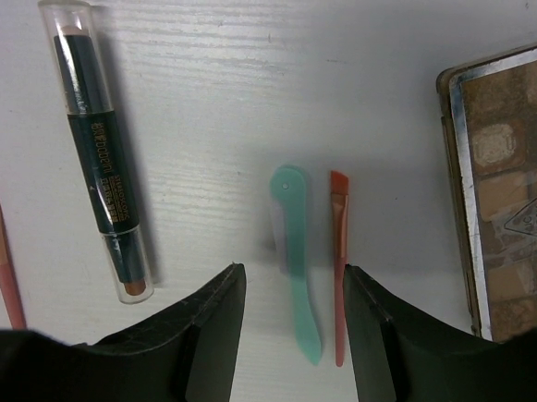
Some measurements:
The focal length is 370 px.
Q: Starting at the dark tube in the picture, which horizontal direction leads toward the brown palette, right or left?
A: right
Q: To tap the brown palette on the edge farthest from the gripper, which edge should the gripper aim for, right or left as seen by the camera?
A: right
